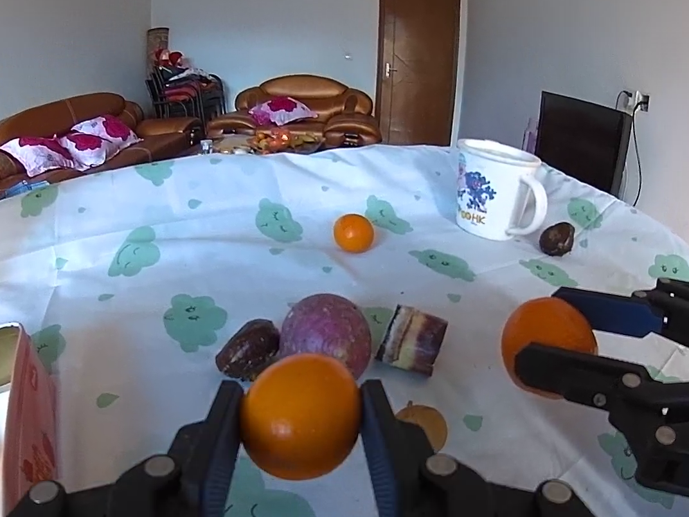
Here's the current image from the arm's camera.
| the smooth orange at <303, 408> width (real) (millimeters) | 34 |
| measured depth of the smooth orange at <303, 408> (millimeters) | 101 |
